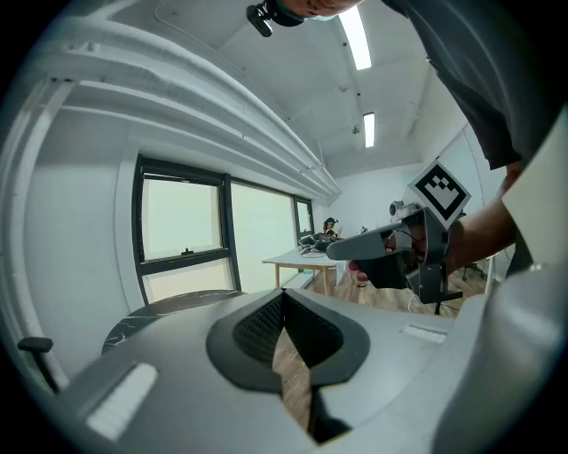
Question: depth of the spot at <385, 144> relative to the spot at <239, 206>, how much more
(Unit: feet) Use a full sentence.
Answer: Measured from the camera, the spot at <385, 144> sits behind the spot at <239, 206> by 4.7 ft.

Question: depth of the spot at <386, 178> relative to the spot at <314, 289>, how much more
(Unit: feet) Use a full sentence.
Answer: Measured from the camera, the spot at <386, 178> sits behind the spot at <314, 289> by 3.2 ft.

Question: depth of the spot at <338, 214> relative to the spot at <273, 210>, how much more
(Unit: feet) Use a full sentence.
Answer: Measured from the camera, the spot at <338, 214> sits behind the spot at <273, 210> by 5.2 ft.

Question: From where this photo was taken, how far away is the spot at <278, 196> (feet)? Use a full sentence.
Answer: In this image, the depth of the spot at <278, 196> is roughly 8.1 ft.

